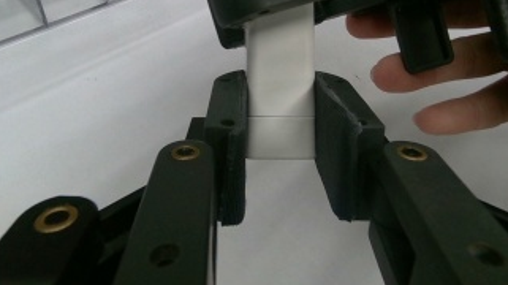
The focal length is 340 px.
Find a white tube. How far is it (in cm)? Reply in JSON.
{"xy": [280, 98], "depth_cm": 10.2}
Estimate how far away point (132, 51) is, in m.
0.214
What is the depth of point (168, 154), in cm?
7.2
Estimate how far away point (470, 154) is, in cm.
22.7
